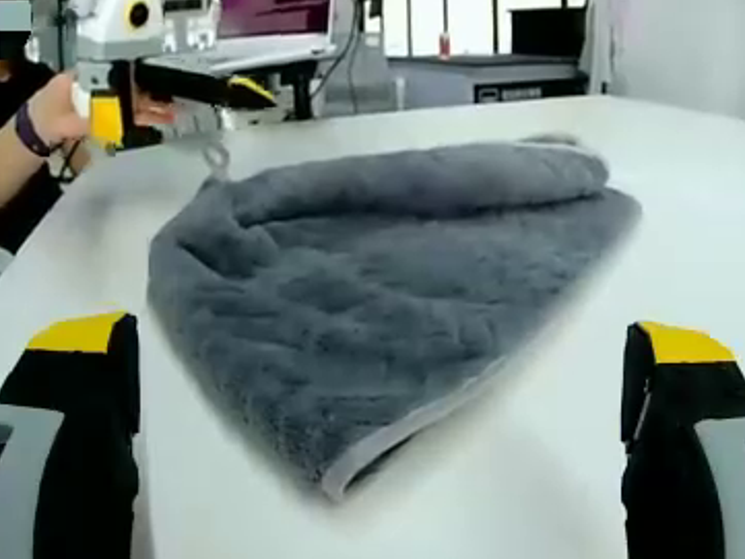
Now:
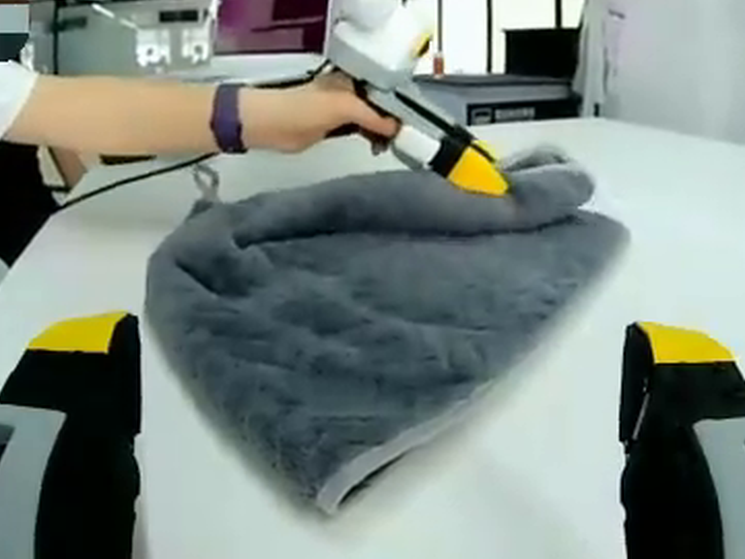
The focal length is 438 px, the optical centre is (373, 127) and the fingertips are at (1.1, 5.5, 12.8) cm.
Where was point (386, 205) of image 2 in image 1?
[392, 185]
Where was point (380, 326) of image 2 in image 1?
[389, 302]
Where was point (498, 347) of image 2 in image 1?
[509, 324]
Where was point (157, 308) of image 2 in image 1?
[160, 289]
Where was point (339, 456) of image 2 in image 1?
[345, 438]
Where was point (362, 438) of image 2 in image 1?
[369, 418]
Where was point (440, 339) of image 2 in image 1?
[451, 313]
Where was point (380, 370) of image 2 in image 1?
[389, 346]
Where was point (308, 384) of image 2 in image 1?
[315, 363]
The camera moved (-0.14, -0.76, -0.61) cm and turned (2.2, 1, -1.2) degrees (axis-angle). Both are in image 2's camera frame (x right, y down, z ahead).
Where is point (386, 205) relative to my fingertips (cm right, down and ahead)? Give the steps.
Match in image 1: (392, 185)
Lens distortion: small
With the camera's turn undone = (392, 185) rotated by (-2.2, -1, 1.2) degrees = (383, 202)
Disparity in x = 383 − 386 = -3 px, too small to triangulate
Depth by eye ≈ 32.3 cm
Right of the camera = (x − centre x) × depth ÷ focal length = (386 − 373) × 32.3 ÷ 438 = 1.0 cm
Down from the camera = (y − centre y) × depth ÷ focal length = (205 − 127) × 32.3 ÷ 438 = 5.8 cm
Offset = (right, down, depth) − fingertips = (1.0, 5.8, 32.3) − (1.1, 5.5, 12.8) = (-0.1, 0.3, 19.5) cm
Between the fingers? no
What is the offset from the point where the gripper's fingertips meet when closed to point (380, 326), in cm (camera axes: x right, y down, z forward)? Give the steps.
Match in image 1: (389, 302)
Lens distortion: too large to triangulate
Depth by eye ≈ 21.6 cm
Right of the camera ≈ 0.4 cm
Down from the camera ≈ 10.6 cm
Offset = (right, down, depth) − fingertips = (0.4, 10.6, 21.6) − (1.1, 5.5, 12.8) = (-0.7, 5.1, 8.8) cm
Between the fingers? no
